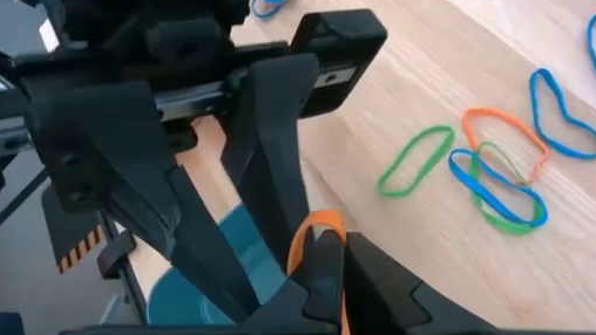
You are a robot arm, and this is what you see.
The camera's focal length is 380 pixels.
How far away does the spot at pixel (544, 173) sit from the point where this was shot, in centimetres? Estimated at 27 centimetres.
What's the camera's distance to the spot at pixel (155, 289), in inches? That's 13 inches.
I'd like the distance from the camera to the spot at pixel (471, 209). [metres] I'd estimate 0.28 metres.
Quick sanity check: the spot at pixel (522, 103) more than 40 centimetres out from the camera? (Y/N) N.
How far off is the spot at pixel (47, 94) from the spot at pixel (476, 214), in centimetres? It comes to 28 centimetres.
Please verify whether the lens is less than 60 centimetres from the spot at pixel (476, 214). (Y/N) Y.
